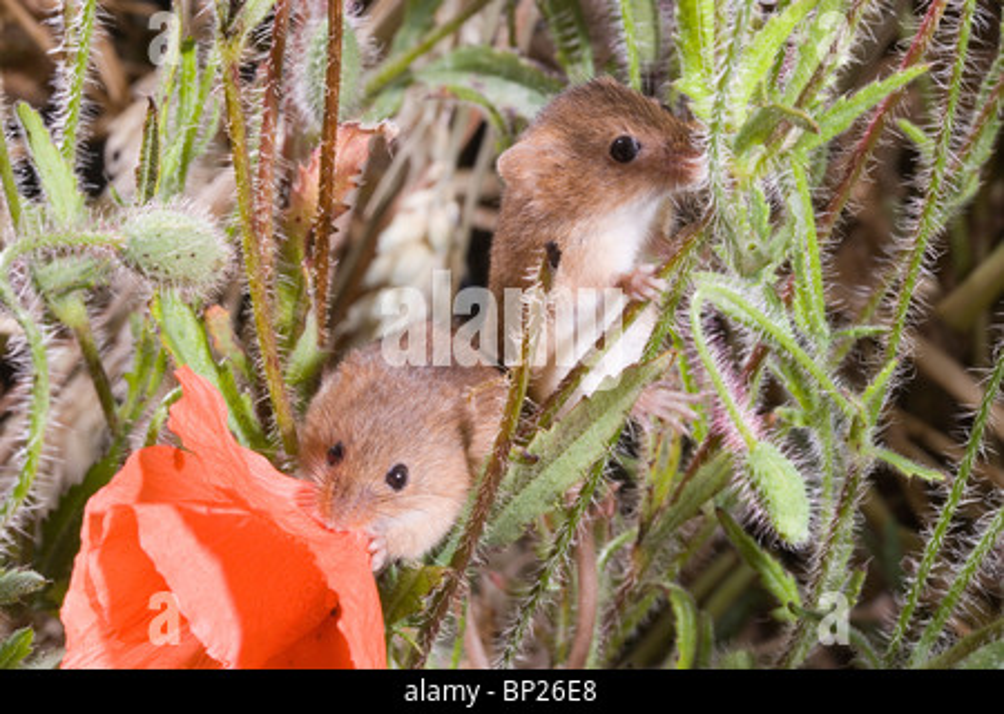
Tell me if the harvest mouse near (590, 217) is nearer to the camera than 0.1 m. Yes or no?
no
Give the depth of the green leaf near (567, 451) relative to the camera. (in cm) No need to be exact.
Depth: 24 cm.
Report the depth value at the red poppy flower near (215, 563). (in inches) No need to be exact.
8 in, roughly.
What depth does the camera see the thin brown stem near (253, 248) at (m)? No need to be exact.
Depth: 0.24 m.
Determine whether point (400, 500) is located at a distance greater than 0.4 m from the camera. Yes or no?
no
